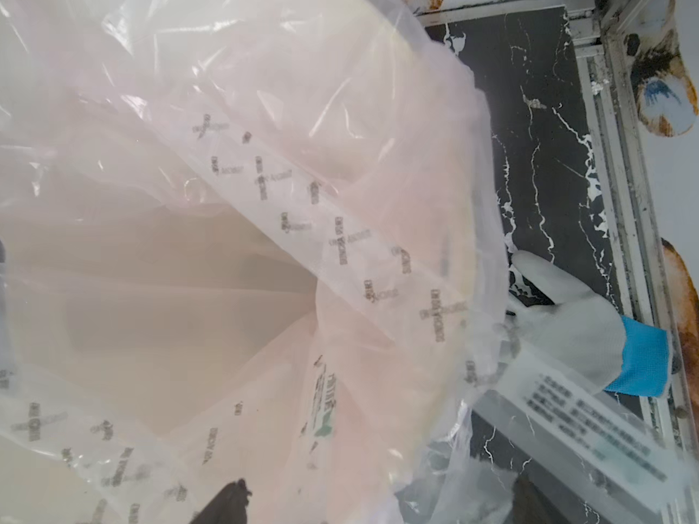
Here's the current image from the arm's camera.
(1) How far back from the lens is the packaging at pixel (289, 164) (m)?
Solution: 0.130 m
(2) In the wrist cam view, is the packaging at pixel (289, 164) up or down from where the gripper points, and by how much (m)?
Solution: up: 0.069 m
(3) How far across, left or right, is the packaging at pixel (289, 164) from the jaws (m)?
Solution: left: 0.034 m
